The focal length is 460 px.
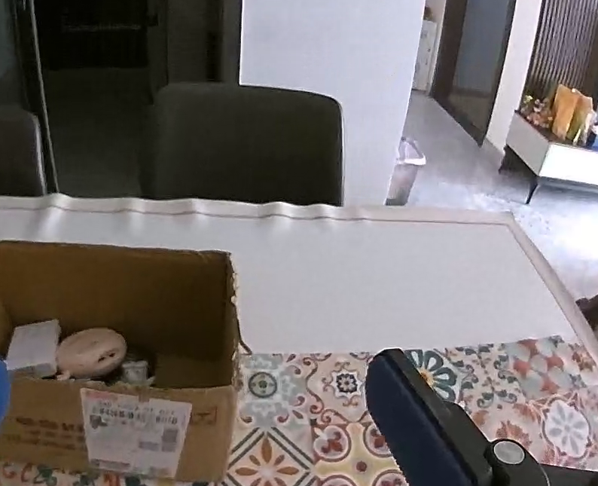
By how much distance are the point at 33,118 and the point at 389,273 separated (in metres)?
0.631

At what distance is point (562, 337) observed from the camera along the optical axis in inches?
23.28

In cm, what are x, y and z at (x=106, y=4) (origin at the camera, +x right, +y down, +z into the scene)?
(-130.6, -173.0, 281.3)

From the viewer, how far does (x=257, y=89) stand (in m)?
0.861

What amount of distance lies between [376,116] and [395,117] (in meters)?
0.079

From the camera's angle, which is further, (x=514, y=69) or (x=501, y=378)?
(x=514, y=69)

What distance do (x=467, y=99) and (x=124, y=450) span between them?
12.544 feet

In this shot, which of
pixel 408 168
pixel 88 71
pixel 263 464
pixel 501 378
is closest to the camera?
pixel 263 464

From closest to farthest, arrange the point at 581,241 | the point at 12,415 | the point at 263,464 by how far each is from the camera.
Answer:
the point at 12,415, the point at 263,464, the point at 581,241

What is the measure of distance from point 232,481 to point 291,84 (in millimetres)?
1322

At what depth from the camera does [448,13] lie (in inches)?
130.24

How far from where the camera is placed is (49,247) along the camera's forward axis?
1.218 ft

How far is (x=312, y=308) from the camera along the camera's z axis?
577 millimetres

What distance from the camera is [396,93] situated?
61.52 inches

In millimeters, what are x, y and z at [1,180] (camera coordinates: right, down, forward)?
(-515, -109, 686)

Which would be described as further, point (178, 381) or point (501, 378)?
point (501, 378)

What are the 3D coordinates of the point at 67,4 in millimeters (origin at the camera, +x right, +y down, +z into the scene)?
(-1598, -1753, 2742)

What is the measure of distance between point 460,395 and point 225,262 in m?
0.317

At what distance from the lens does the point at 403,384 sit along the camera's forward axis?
4.19 inches

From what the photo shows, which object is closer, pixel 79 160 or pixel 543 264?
pixel 543 264

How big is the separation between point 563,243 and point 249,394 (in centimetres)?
226.8

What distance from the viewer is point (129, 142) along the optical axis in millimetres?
2334

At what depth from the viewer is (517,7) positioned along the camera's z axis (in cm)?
237.1
